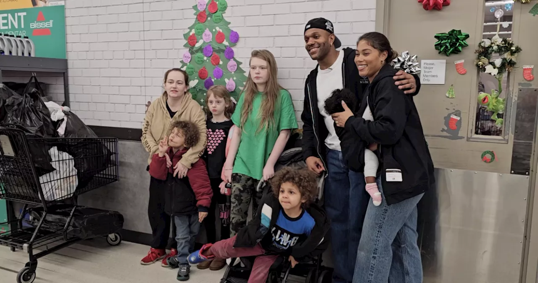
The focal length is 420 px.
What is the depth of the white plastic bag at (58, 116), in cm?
346.3
